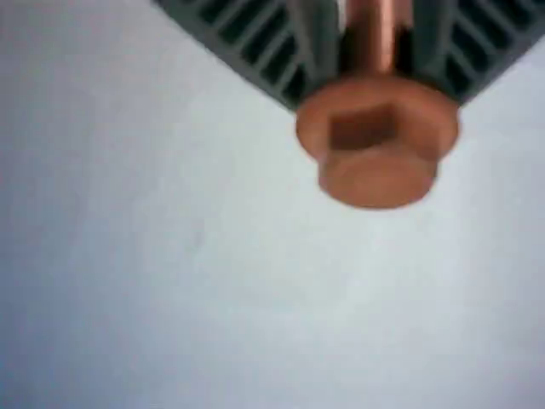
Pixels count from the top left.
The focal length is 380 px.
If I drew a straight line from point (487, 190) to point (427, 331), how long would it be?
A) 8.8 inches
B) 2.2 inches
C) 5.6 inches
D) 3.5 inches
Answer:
D
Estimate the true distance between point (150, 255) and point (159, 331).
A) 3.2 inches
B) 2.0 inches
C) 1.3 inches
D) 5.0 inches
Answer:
B
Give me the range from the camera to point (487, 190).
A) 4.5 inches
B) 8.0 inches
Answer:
B
